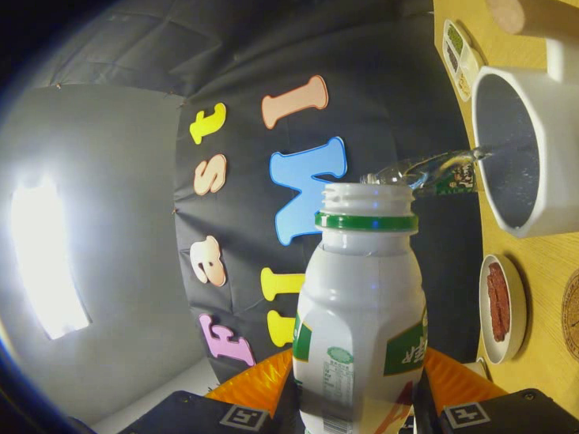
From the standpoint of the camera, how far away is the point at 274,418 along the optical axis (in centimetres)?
6.3

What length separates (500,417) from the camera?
0.033m

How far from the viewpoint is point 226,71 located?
92.8cm

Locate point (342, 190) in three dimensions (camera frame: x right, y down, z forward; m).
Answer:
(0.018, -0.010, 0.087)

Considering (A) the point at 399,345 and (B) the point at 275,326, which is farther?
(B) the point at 275,326

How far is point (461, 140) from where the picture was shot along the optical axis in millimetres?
564

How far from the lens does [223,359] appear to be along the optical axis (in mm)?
1081

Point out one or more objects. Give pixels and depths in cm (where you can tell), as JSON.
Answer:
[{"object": "small white dish", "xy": [503, 307], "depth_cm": 26.0}, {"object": "bottle", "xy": [359, 319], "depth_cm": 7.5}, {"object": "small packet", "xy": [459, 58], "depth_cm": 31.2}, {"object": "wooden handle", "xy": [573, 22]}]

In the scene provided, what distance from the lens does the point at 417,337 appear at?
76mm

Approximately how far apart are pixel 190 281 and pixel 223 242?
36.0 cm

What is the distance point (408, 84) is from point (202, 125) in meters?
0.873

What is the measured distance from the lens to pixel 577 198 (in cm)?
4.1

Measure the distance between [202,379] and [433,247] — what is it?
230.8 cm

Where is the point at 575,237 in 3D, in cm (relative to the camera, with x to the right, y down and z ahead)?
(22.9, 1.1, 11.3)

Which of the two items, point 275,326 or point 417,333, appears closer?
point 417,333

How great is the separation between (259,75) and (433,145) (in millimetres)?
720

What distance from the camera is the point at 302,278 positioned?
0.830 m

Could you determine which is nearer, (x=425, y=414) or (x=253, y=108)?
(x=425, y=414)
